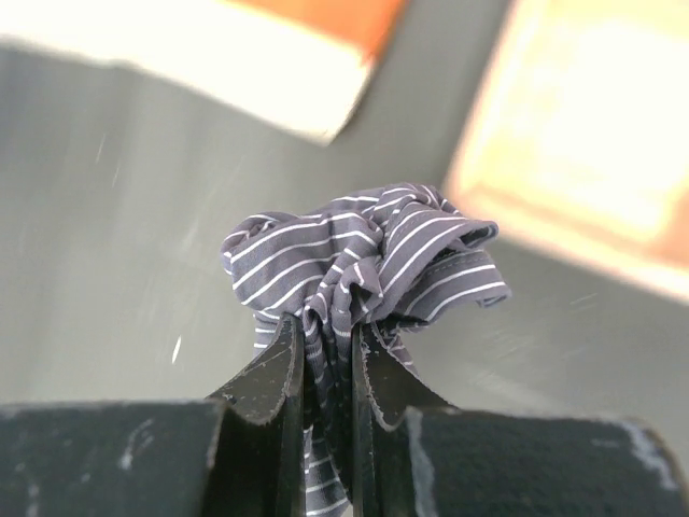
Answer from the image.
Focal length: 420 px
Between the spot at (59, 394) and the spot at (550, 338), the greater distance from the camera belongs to the spot at (59, 394).
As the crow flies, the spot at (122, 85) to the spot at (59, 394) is 0.22 metres.
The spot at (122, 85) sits 0.27 metres from the camera.
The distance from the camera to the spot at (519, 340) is 0.23 metres.
